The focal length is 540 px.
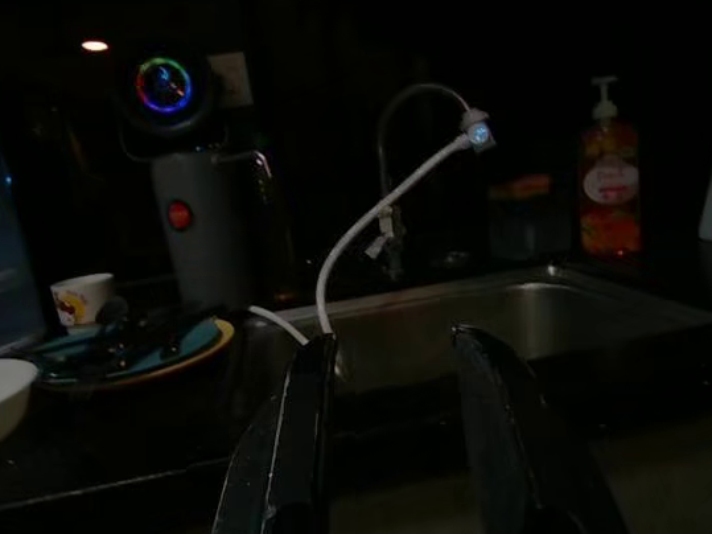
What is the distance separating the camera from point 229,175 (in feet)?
2.623

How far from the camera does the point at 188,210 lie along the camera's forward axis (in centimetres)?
78.0

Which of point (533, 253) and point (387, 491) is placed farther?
point (533, 253)

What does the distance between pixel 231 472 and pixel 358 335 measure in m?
0.804

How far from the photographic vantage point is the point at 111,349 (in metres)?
0.600

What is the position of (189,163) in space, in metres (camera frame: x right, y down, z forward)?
(-0.239, -0.150, 0.770)

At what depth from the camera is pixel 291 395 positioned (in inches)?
3.25

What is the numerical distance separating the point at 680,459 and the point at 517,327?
411 millimetres

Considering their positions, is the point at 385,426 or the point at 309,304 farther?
the point at 309,304

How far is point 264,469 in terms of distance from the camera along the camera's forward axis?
0.233 feet

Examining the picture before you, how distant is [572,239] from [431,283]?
0.926 feet

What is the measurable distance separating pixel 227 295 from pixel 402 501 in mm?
469

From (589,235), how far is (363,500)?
0.620 m

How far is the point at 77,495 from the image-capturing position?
0.377 metres

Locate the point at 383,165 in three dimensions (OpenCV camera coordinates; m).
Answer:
(0.047, -0.169, 0.891)

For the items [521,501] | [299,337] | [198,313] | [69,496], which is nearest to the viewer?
[521,501]

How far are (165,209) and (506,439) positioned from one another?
78.5 centimetres

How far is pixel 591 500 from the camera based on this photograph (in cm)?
6.7

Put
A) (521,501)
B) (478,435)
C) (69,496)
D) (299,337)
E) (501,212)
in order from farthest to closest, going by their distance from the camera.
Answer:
(501,212), (299,337), (69,496), (478,435), (521,501)

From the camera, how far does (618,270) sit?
787 mm

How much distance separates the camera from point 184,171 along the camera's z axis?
770 mm

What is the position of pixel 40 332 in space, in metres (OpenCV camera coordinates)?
(-0.477, 0.099, 0.804)

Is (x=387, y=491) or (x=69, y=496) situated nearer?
(x=69, y=496)
